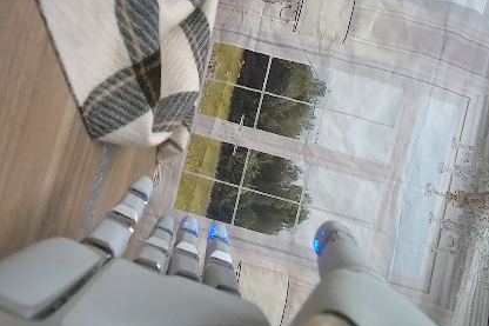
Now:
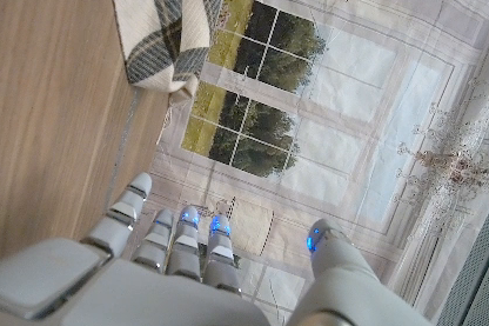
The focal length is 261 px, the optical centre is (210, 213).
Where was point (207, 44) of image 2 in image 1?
[196, 87]
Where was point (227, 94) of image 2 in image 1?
[223, 146]
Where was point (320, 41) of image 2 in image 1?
[320, 84]
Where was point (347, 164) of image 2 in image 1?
[369, 212]
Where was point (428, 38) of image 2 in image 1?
[436, 72]
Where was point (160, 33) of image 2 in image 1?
[131, 71]
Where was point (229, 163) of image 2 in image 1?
[231, 221]
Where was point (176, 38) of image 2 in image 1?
[154, 78]
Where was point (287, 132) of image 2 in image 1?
[295, 181]
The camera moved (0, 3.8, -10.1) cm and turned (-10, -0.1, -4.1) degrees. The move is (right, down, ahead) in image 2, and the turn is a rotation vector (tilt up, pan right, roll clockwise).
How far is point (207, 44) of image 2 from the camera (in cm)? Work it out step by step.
Same point in image 1: (196, 87)
Lens distortion: small, but non-square pixels can throw off triangulation
Depth by eye ≈ 38.8 cm
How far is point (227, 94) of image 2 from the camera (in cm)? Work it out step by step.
Same point in image 1: (223, 146)
Lens distortion: small, but non-square pixels can throw off triangulation
Depth by eye ≈ 62.1 cm
